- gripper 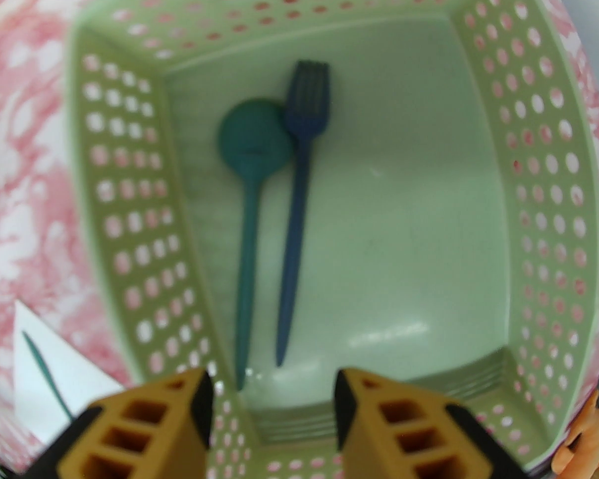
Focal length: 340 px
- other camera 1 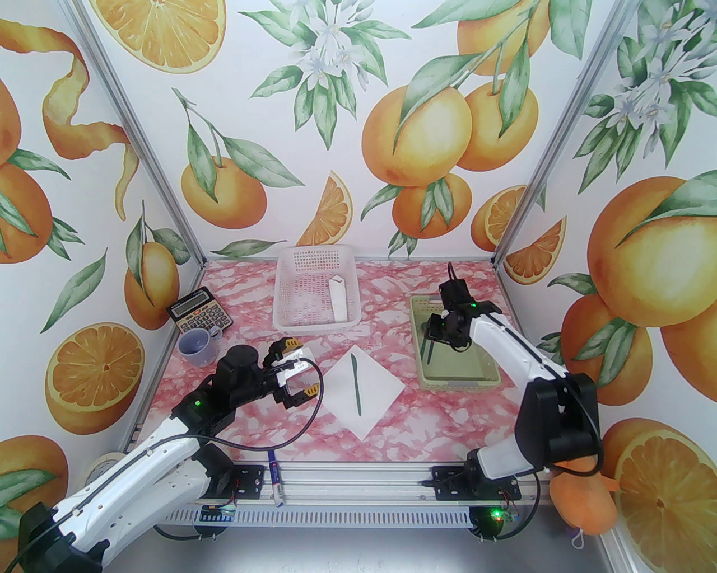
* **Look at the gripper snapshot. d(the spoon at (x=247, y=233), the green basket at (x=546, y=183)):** 0.16 m
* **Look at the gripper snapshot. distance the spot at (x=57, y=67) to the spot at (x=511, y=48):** 0.30 m
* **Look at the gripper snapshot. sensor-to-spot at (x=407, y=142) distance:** 0.17 m
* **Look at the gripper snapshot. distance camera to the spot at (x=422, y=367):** 0.19 m
